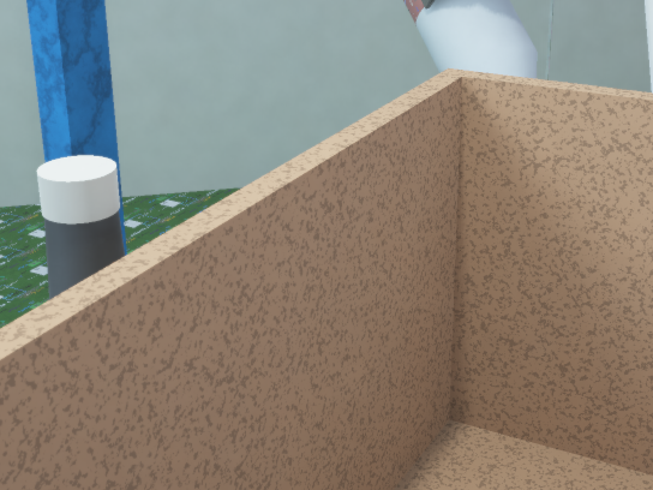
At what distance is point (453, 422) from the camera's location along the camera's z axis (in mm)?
675

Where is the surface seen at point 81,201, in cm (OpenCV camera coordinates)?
(-9.2, -1.6, 41.2)

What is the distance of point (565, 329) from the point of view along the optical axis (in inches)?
24.22

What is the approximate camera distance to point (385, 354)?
0.566 metres

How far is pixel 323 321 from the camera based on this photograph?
49.4 cm

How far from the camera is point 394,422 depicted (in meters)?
0.595

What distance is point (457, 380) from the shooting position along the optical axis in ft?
2.176

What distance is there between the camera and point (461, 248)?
62.9 cm

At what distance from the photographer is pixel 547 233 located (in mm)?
599

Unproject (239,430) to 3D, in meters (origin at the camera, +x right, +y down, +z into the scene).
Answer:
(-0.035, 0.075, 0.443)

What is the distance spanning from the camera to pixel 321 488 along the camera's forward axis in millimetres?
525
